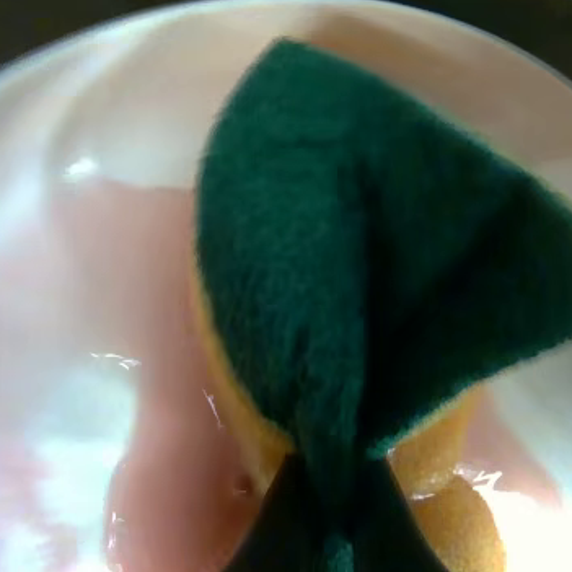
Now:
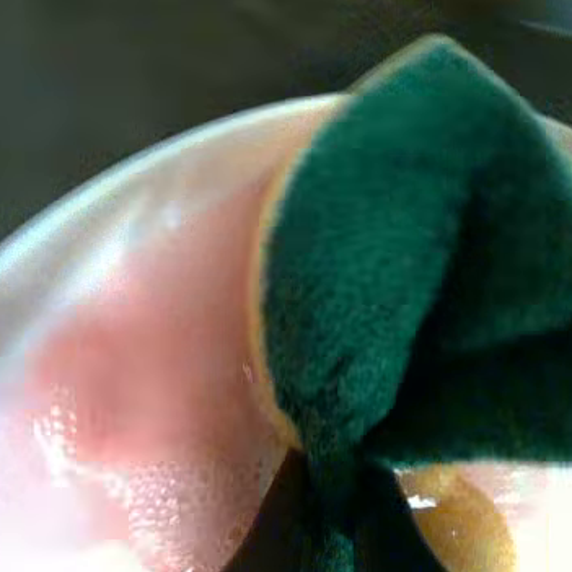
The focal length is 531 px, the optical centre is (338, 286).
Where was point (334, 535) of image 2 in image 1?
on the gripper
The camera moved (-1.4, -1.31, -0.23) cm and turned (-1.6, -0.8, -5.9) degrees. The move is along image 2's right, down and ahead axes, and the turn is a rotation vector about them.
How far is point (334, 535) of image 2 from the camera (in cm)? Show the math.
Match in image 1: it moves with the camera, so can't triangulate
Depth by eye ≈ 6.4 cm
